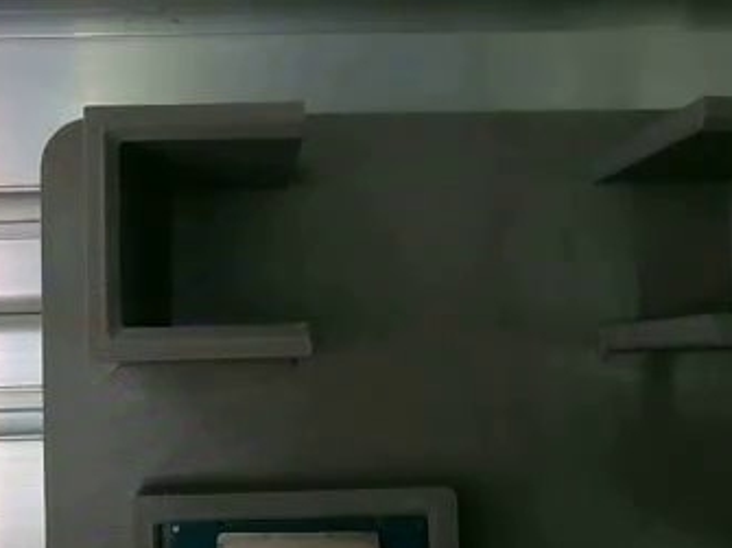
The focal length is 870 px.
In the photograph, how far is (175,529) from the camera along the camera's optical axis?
0.477 feet

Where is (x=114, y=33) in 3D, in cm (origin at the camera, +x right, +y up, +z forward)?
(-5.1, 4.9, 17.2)

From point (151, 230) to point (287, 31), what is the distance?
56mm

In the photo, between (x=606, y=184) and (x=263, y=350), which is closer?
(x=263, y=350)

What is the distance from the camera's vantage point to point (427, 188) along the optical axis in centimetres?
17.2

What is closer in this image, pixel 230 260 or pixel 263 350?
pixel 263 350

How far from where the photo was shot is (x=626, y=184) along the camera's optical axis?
0.177 m

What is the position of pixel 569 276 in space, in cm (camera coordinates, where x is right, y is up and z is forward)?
(3.9, -0.1, 17.4)

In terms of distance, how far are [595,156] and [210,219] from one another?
0.076m

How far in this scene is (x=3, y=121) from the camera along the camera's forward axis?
166 millimetres

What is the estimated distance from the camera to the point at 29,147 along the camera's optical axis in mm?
166

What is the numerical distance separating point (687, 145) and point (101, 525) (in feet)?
0.402

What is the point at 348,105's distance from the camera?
177mm

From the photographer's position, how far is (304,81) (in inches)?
6.92

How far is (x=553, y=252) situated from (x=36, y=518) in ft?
0.372

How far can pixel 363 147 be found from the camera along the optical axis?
6.72 inches

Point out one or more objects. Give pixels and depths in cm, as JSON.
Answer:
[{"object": "grey tray", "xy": [514, 429], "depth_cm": 17.0}]

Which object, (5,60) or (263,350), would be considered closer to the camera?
(263,350)
